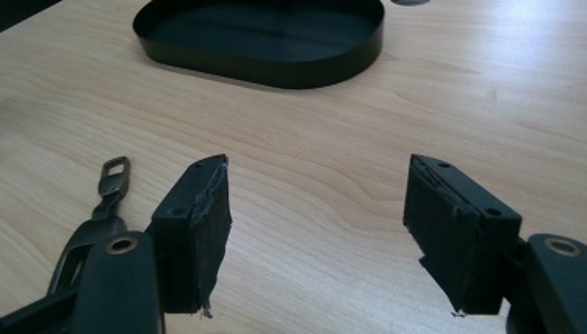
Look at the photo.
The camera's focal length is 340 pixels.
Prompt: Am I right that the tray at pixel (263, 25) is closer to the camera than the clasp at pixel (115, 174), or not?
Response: No.

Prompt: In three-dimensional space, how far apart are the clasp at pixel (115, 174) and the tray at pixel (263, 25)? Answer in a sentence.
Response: The 3D distance between the clasp at pixel (115, 174) and the tray at pixel (263, 25) comes to 9.5 inches.

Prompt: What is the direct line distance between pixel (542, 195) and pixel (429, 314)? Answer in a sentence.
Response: A straight line from pixel (542, 195) to pixel (429, 314) would be 4.3 inches long.

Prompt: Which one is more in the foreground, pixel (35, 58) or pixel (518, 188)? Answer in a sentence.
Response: Looking at pixel (35, 58) and pixel (518, 188), the camera sits closer to pixel (518, 188).

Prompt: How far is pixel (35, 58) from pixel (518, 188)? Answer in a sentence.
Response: Measured point to point, pixel (35, 58) and pixel (518, 188) are 21.5 inches apart.

